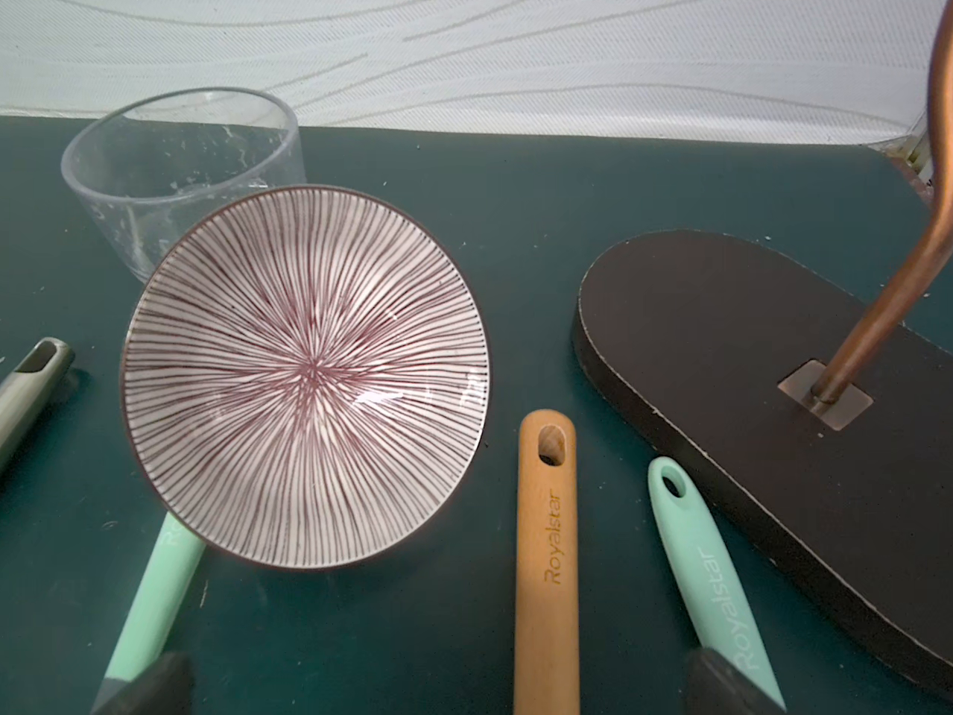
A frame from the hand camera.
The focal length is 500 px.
Can you estimate how wide the striped ceramic bowl at (x=307, y=377) actually is? approx. 116 mm
What's the straight distance from the striped ceramic bowl at (x=307, y=377) over to the tan wood-handled white spatula at (x=549, y=578)? approx. 103 mm
